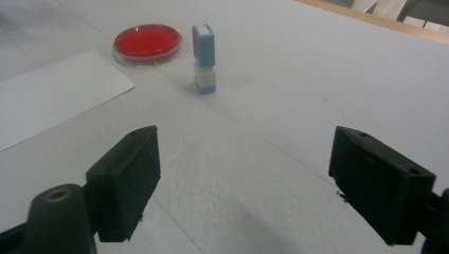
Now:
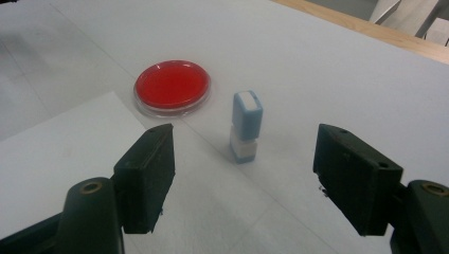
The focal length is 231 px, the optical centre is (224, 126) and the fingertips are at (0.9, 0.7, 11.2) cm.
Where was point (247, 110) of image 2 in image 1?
[200, 35]
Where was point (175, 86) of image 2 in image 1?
[150, 41]
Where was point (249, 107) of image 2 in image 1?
[203, 33]
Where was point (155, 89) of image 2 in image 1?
[132, 44]
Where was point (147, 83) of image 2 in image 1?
[125, 39]
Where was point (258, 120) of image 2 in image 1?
[212, 45]
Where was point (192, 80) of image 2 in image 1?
[165, 37]
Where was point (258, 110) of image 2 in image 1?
[210, 35]
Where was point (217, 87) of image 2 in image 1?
[188, 45]
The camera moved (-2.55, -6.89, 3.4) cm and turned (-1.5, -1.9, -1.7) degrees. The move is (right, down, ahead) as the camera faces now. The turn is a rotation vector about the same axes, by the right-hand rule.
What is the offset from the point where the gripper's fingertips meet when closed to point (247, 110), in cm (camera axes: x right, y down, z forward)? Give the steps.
Same point in image 1: (200, 35)
Lens distortion: small
Corrected for the turn = (200, 35) rotated by (1.5, 1.9, 1.7) degrees = (210, 28)
Shift in y = 28 − 110 = -82 px
Pixels from centre = 28 − 126 = -98 px
Depth = (focal length × move down − pixels from centre × move ahead) / shift = (231 × (-6.89) − (-98) × 3.4) / (-82) = (-1591.59 − (-333.2)) / (-82) = -1258.39 / (-82) = 15.3 cm
Right of the camera = (x − centre x) × depth / focal length = (247 − 224) × 15.3 / 231 = 1.5 cm
Down from the camera = (y − centre y) × depth / focal length = (110 − 126) × 15.3 / 231 = -1.1 cm
From the fingertips = (right, down, depth) − fingertips = (1.5, -1.1, 15.3) − (0.9, 0.7, 11.2) = (0.6, -1.8, 4.1) cm
Between the fingers? no
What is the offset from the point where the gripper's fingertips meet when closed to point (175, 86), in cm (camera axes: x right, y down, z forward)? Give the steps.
Same point in image 1: (150, 41)
Lens distortion: small
Corrected for the turn = (150, 41) rotated by (1.5, 1.9, 1.7) degrees = (160, 33)
Shift in y = 33 − 86 = -53 px
Pixels from centre = 33 − 126 = -93 px
Depth = (focal length × move down − pixels from centre × move ahead) / shift = (231 × (-6.89) − (-93) × 3.4) / (-53) = (-1591.59 − (-316.2)) / (-53) = -1275.39 / (-53) = 24.1 cm
Right of the camera = (x − centre x) × depth / focal length = (175 − 224) × 24.1 / 231 = -5.1 cm
Down from the camera = (y − centre y) × depth / focal length = (86 − 126) × 24.1 / 231 = -4.2 cm
From the fingertips = (right, down, depth) − fingertips = (-5.1, -4.2, 24.1) − (0.9, 0.7, 11.2) = (-6.0, -4.9, 12.9) cm
Between the fingers? no
